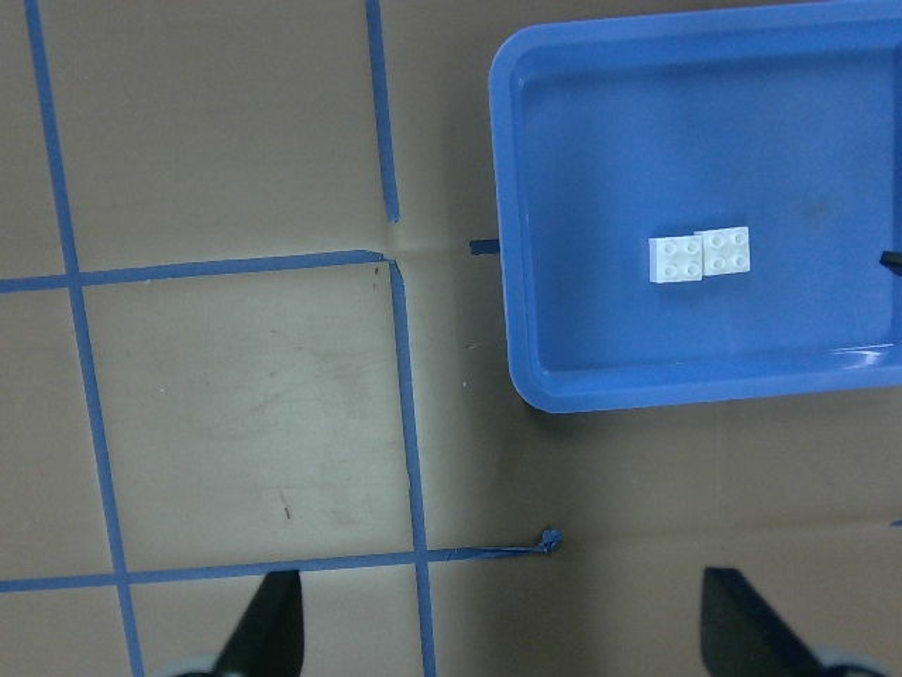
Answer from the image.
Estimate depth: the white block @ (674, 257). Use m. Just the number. 0.467
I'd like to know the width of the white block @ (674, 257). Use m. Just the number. 0.037
